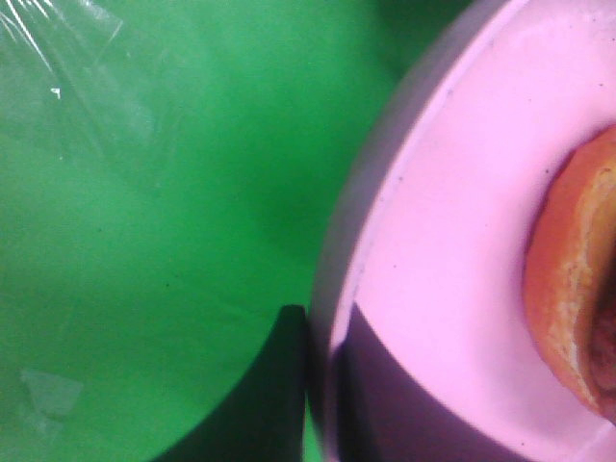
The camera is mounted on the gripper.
(1) Which is farther from the spot the photo was taken from, the surface at (48, 445) or the surface at (240, 423)?
Solution: The surface at (48, 445)
(2) How far does the surface at (546, 111) lie from the point of view of this shot?
Solution: Approx. 134mm
(3) Is the distance from the camera to the surface at (167, 328) greater than the distance to the surface at (429, 333)? Yes or no?
Solution: Yes
(4) The surface at (149, 308) is less than 100mm from camera, true? Yes or no?
Solution: No
